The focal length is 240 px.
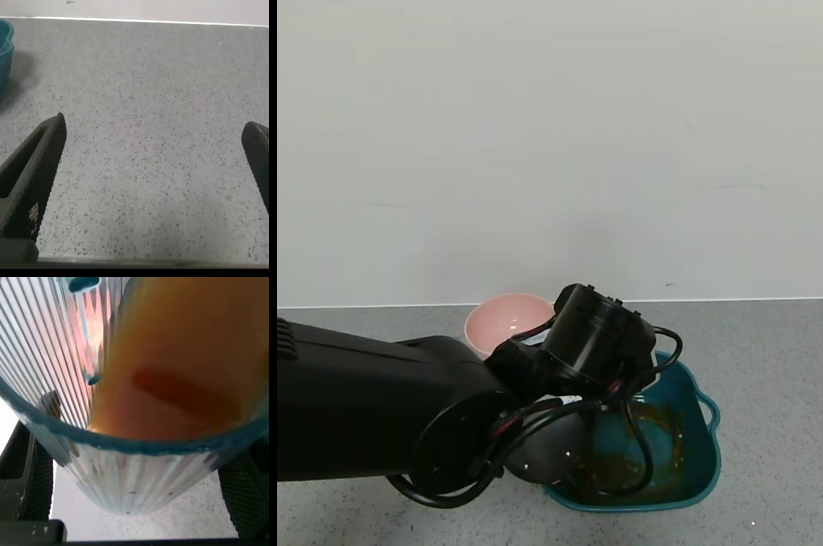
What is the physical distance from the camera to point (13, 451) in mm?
81

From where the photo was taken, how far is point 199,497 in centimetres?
28.9

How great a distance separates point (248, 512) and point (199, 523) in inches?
9.38

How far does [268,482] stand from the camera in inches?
3.13

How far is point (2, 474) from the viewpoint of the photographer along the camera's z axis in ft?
0.25

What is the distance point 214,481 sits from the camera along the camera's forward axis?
0.875 feet

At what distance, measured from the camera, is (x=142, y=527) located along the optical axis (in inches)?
15.33

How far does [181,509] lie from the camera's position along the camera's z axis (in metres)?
0.32

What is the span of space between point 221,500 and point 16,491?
24.4 centimetres

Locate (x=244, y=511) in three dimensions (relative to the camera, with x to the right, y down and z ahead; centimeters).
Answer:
(3.9, 3.6, 9.0)

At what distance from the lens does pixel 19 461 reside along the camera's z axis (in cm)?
8.1

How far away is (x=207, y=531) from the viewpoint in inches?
11.53

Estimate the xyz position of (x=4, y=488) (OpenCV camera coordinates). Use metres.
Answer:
(-0.040, 0.024, 0.070)

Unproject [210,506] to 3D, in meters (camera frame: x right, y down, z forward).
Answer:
(0.085, 0.107, 0.279)

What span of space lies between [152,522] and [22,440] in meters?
0.33
